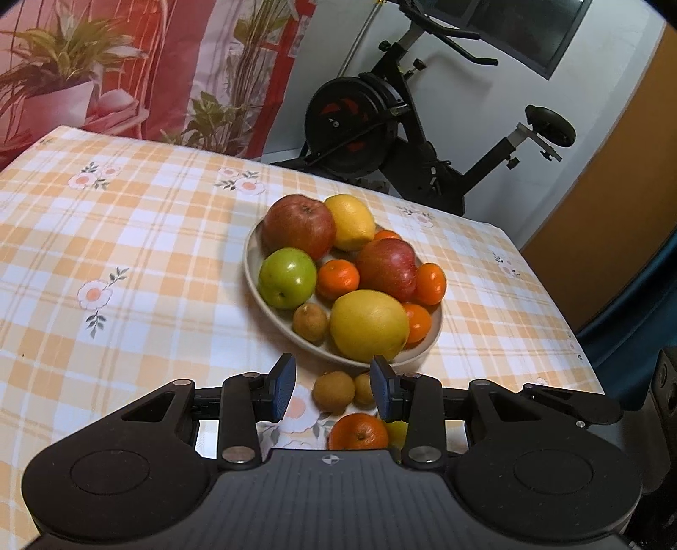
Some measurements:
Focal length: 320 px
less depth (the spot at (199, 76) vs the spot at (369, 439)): the spot at (369, 439)
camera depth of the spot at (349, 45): 123.8 cm
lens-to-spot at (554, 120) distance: 70.4 cm
